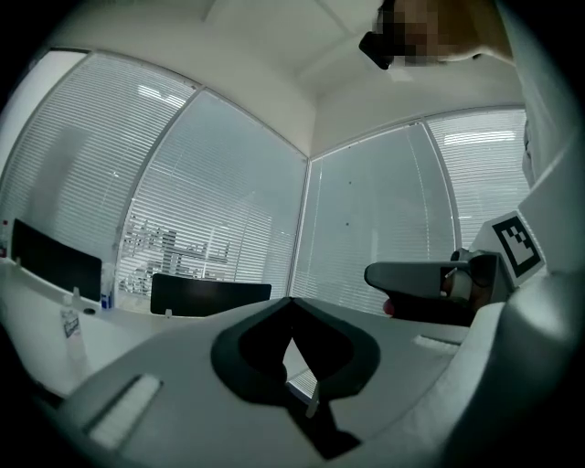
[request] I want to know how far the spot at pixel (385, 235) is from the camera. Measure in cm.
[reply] 78.2
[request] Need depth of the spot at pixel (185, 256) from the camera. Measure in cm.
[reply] 66.2
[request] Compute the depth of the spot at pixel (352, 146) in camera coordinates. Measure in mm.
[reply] 1141
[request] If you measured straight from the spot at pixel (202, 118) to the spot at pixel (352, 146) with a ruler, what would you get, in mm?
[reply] 1284
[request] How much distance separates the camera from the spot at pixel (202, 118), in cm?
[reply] 70.3
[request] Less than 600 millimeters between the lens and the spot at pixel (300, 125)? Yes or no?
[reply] No
